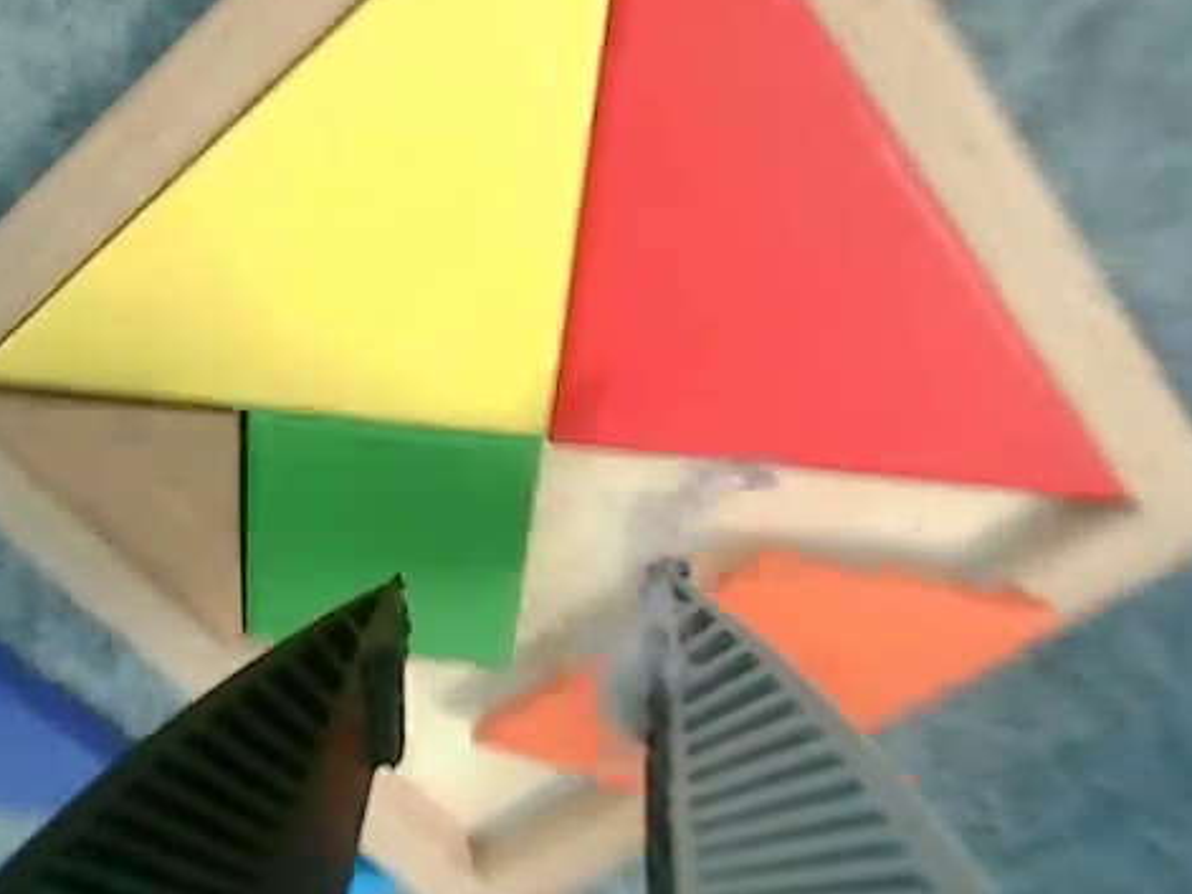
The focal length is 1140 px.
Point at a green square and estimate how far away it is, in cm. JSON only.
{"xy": [388, 530], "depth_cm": 14.3}
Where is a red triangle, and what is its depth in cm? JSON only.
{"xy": [765, 251], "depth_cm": 12.4}
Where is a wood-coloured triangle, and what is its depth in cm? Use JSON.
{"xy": [135, 490], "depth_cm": 14.4}
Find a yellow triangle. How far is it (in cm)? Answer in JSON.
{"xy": [363, 224], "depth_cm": 12.6}
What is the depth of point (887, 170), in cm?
12.0
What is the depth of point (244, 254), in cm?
12.8
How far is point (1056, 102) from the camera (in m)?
0.125
